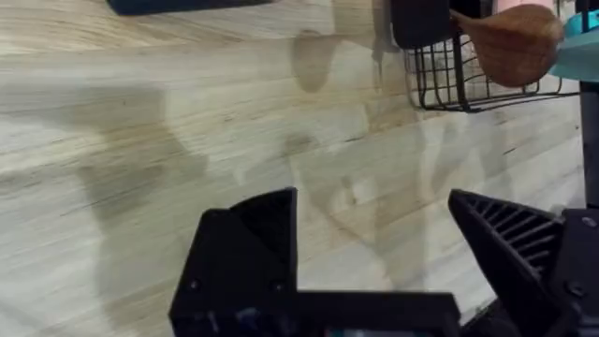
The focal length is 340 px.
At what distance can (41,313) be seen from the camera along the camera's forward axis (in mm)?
295

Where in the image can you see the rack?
(469, 80)

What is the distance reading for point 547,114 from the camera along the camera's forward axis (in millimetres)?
758

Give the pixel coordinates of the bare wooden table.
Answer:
(187, 122)

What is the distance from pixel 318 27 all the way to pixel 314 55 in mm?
37

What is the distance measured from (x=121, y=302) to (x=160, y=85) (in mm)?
215

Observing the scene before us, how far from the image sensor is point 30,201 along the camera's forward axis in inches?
11.37

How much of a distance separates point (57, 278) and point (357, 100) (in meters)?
0.391

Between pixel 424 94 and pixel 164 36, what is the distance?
0.390m

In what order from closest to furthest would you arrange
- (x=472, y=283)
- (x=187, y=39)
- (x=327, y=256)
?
(x=187, y=39)
(x=327, y=256)
(x=472, y=283)

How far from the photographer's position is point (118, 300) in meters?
0.325

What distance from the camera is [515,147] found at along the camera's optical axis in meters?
0.691

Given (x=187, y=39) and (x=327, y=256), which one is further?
(x=327, y=256)

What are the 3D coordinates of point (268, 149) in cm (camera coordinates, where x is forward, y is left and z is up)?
(40.3, 3.4, 2.7)

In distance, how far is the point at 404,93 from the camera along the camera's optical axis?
0.521m

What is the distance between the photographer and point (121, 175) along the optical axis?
32.4cm

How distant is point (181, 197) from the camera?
35.3 centimetres

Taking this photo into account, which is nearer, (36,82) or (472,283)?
(36,82)

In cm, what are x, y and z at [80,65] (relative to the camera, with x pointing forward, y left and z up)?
(30.5, 19.4, 9.5)
